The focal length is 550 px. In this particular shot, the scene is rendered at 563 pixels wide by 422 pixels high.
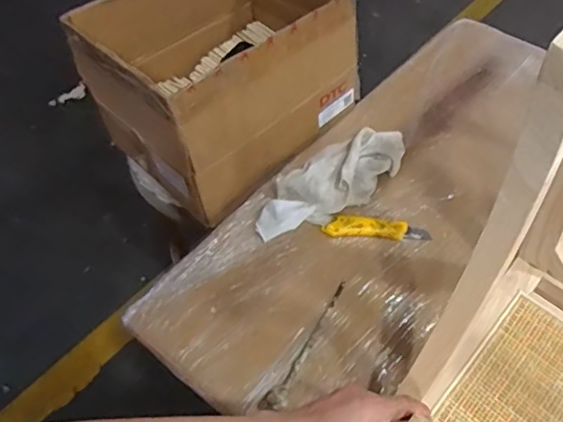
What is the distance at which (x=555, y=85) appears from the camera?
43.5 centimetres

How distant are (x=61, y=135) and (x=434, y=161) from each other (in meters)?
1.53

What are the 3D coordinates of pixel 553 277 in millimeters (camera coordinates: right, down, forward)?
(381, 92, 728)

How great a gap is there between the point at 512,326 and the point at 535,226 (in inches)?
5.34

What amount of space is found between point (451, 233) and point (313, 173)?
0.25m

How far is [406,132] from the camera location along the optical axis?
102.3cm

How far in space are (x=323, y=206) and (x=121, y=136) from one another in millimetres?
402

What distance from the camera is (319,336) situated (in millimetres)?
782

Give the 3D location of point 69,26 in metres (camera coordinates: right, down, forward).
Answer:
(-0.323, -0.285, 0.877)

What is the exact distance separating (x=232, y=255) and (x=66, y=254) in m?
1.18

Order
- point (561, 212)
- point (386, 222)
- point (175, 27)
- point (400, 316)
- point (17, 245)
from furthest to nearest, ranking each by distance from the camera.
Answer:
point (17, 245)
point (175, 27)
point (386, 222)
point (400, 316)
point (561, 212)

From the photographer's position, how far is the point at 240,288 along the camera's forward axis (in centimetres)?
83.7

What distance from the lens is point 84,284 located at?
1840 millimetres

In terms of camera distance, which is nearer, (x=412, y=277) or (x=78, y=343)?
(x=412, y=277)

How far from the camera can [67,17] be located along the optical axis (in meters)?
0.88

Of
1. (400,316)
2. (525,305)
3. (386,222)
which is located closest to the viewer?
(525,305)

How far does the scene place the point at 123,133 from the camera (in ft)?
3.29

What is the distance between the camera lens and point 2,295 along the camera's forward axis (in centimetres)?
177.5

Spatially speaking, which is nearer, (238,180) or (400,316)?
(400,316)

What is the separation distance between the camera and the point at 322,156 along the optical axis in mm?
932

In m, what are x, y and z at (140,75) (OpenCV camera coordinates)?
(-0.193, -0.189, 0.781)

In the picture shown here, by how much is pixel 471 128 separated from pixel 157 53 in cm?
61.5

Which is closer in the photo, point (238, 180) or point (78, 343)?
point (238, 180)
